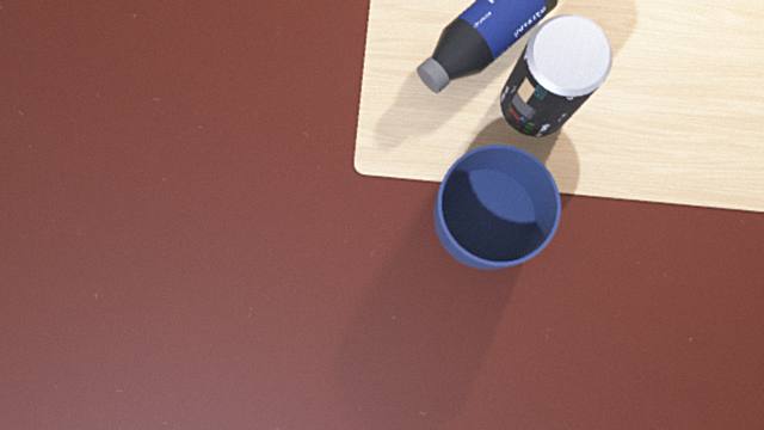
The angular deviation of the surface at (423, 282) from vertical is 90 deg.
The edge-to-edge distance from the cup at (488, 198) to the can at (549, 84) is 3.5 centimeters.
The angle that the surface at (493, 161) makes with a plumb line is 3 deg.
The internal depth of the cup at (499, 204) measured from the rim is 6.7 centimeters.
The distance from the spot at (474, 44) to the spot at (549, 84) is 10.3 centimeters.
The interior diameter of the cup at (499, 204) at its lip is 9.4 centimeters.
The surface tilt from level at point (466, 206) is 0 deg.
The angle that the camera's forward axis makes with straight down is 9 deg.
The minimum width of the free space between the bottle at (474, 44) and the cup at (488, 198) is 6.8 centimeters.
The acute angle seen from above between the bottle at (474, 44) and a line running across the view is 42 deg.
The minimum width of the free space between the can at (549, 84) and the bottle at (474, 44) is 1.8 centimeters.
